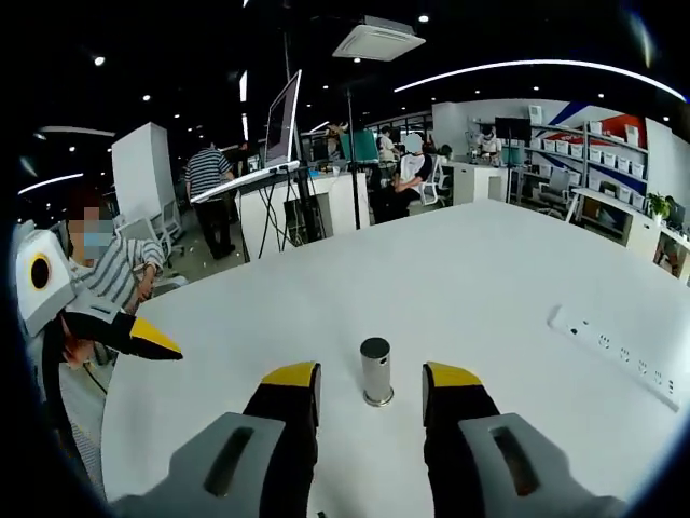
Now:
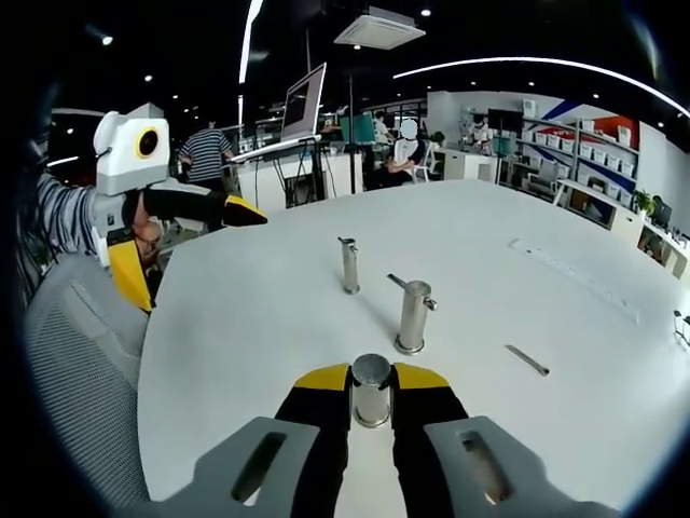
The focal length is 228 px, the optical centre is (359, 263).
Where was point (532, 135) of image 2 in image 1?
[540, 142]
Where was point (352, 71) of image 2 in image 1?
[350, 85]
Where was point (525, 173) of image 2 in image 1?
[536, 182]
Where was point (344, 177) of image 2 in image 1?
[347, 198]
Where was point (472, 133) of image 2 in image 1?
[480, 144]
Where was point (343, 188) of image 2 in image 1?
[347, 210]
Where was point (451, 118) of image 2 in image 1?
[457, 129]
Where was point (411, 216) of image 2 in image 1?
[411, 275]
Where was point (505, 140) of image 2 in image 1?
[514, 150]
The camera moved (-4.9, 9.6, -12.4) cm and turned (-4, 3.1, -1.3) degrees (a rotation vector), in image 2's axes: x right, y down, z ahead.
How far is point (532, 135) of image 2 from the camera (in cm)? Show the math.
Same point in image 1: (540, 142)
Lens distortion: too large to triangulate
Depth by eye ≈ 329.4 cm
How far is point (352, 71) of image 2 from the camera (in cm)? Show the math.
Same point in image 1: (350, 85)
Lens distortion: too large to triangulate
Depth by eye ≈ 135.8 cm
